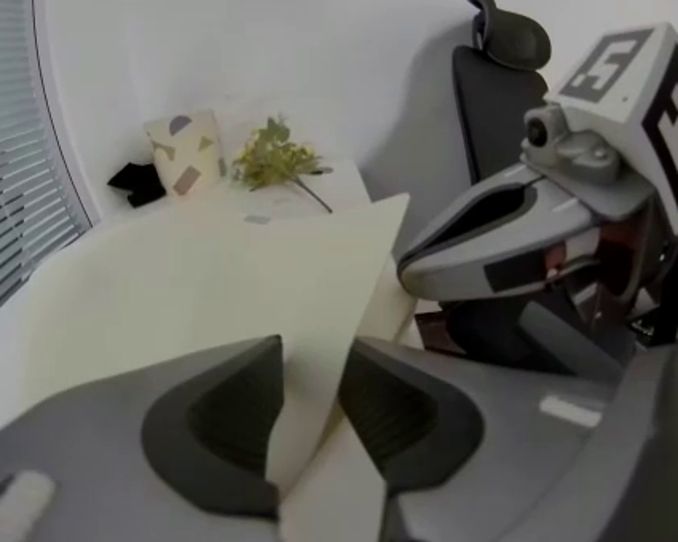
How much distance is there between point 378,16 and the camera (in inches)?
14.47

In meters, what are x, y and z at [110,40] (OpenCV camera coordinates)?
(-0.539, -0.537, 0.246)

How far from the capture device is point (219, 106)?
0.47 meters

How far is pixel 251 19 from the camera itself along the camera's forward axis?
1.119 ft

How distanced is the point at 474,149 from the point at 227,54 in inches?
23.05

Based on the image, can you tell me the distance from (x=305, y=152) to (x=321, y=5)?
360 millimetres

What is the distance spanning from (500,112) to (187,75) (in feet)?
2.36

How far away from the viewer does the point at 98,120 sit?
1.004ft

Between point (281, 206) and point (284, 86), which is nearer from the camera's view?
point (281, 206)

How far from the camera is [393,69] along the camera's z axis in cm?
45.5

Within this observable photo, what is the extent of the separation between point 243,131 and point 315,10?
1.164ft

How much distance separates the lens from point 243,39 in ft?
1.21

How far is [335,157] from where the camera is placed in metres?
0.60

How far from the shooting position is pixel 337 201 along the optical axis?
1.255 feet

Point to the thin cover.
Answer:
(203, 281)

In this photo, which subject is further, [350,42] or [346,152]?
[346,152]

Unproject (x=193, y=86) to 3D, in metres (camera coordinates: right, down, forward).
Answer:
(-0.364, -0.465, 0.427)
